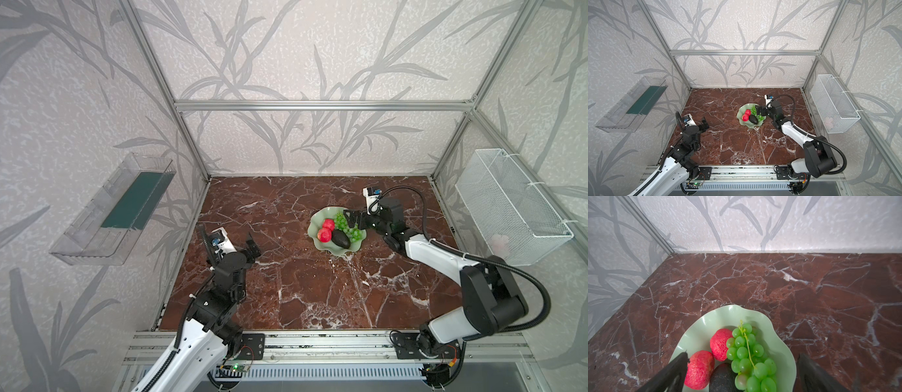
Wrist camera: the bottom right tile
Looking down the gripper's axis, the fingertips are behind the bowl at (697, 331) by 0.123 metres.
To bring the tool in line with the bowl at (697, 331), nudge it left.
